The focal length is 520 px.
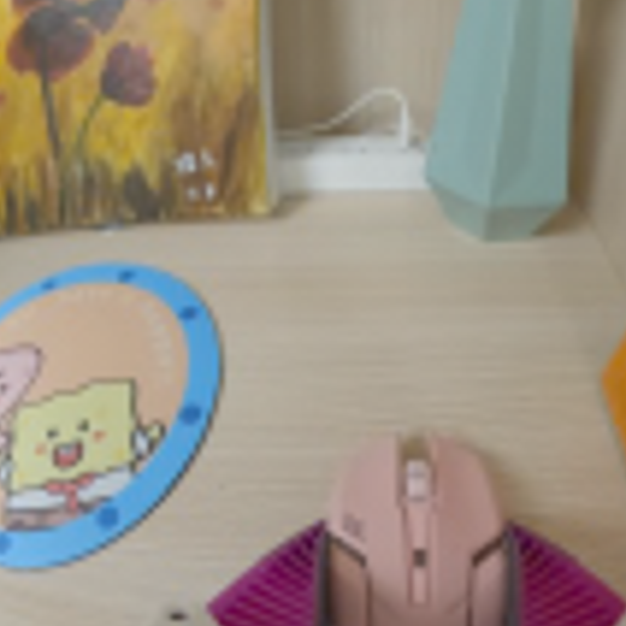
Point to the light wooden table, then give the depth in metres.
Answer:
[398, 333], 0.276 metres

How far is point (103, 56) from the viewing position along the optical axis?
1.002ft

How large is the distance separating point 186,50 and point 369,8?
0.501 feet

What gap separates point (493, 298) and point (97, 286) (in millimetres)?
256

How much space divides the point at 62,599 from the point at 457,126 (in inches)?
12.75

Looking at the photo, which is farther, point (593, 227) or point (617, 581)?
point (593, 227)

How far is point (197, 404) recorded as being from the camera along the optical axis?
0.25 metres

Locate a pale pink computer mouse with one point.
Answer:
(416, 558)

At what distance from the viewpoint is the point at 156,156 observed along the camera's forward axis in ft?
1.11

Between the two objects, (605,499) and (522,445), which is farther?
(522,445)

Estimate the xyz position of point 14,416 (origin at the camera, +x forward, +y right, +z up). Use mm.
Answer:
(254, -174, -55)

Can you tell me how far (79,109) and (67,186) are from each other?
0.06m

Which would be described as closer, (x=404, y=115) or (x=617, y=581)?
(x=617, y=581)

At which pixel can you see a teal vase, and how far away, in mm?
(504, 73), 244 mm

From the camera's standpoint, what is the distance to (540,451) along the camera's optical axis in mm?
212

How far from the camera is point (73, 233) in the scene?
1.269 feet

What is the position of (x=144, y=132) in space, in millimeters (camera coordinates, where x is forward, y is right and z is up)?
(332, -121, 124)

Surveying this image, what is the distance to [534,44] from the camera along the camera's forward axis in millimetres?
233

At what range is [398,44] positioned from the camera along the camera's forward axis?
1.222ft

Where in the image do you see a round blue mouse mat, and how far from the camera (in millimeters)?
[44, 422], 249 millimeters

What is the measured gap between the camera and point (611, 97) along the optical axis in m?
0.29
